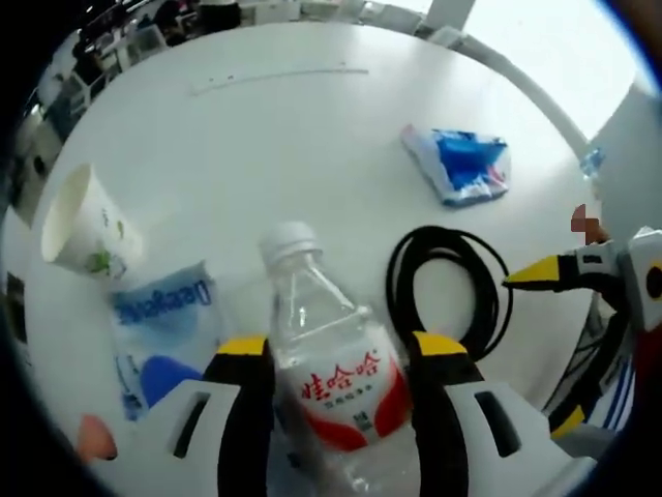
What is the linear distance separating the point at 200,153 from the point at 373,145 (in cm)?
17.6

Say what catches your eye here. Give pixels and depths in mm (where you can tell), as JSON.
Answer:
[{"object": "coiled black cable", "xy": [447, 293]}, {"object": "blue-and-white packet", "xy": [166, 323], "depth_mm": 99}, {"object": "white paper cup", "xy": [77, 223]}, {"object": "blue tissue pack", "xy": [459, 166], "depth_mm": 194}, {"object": "clear water bottle", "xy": [333, 375]}]

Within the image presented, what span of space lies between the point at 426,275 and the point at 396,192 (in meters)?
0.077

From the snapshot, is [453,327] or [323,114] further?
[323,114]

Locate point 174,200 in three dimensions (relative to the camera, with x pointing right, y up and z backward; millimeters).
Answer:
(-142, 36, -146)

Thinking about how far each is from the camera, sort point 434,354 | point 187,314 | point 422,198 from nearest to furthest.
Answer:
point 434,354, point 187,314, point 422,198

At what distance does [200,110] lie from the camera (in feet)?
0.654

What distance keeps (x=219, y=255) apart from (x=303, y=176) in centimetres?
9.2

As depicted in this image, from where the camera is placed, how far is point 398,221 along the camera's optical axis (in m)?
0.173

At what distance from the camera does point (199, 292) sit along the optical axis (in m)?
0.112

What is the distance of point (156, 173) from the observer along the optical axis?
0.154 meters

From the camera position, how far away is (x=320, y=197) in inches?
6.69

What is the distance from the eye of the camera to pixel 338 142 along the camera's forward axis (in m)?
0.201

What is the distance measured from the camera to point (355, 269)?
15.0cm

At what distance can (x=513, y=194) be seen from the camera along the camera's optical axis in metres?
0.232

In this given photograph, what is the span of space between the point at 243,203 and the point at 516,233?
0.290 m

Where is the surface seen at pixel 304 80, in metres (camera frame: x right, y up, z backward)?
(-0.051, 0.235, -0.252)

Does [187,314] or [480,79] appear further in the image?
[480,79]
